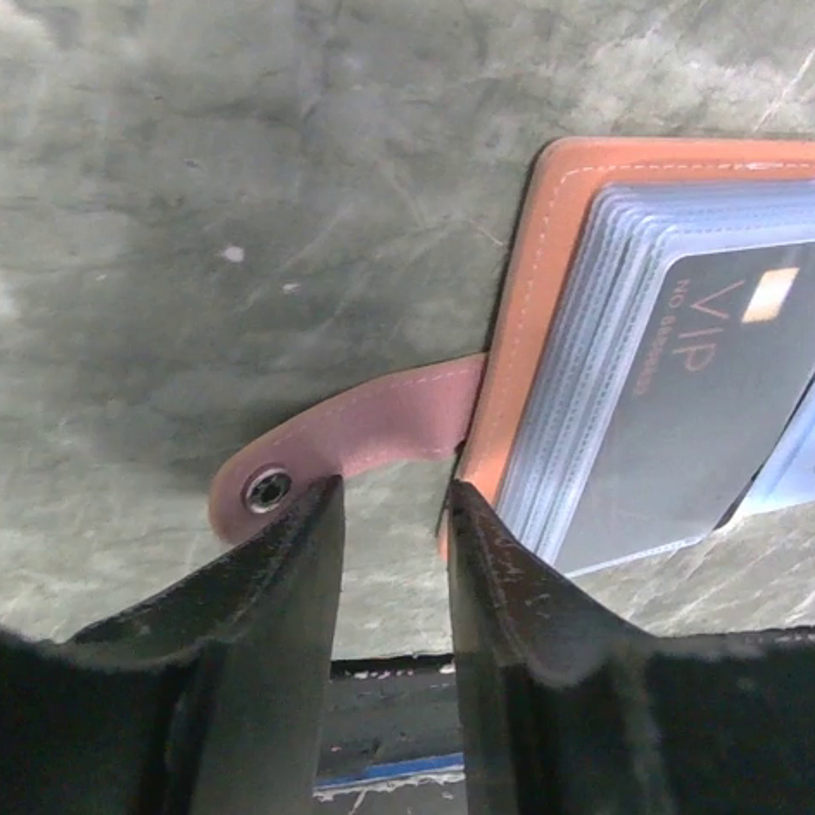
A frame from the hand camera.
<question>whats the distance gripper tips -> the dark VIP card at (753, 306)
Round it. Use a full sentence.</question>
<answer>The gap from the gripper tips to the dark VIP card at (753, 306) is around 8cm.</answer>
